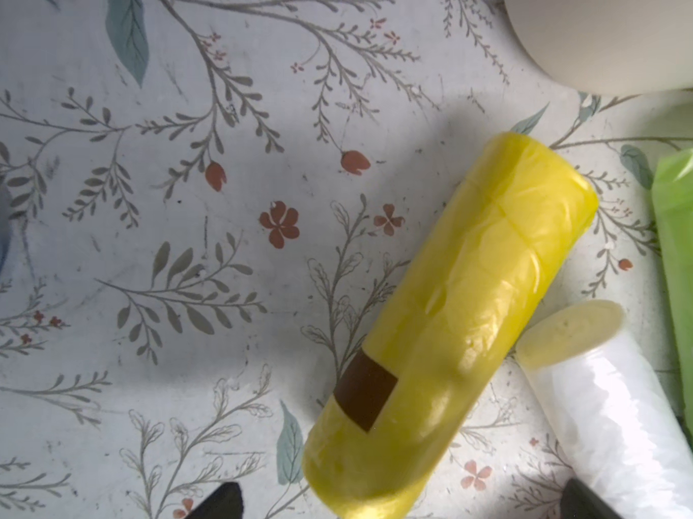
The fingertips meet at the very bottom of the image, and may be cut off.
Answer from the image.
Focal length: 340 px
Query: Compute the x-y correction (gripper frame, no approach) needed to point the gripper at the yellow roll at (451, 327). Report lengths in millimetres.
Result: right 16; up 35
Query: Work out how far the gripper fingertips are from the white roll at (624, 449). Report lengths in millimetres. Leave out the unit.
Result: 78
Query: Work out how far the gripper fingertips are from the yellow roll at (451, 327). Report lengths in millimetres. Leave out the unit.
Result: 48
